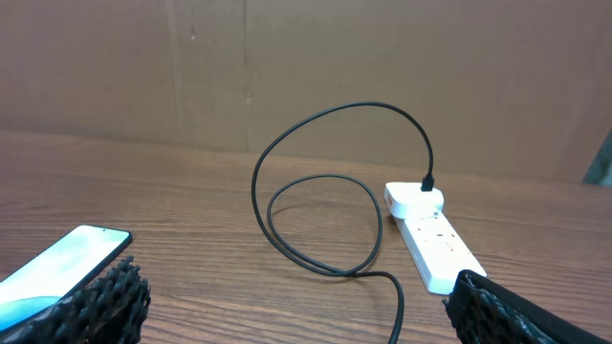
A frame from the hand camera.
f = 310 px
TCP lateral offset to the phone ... Left by 10 inches.
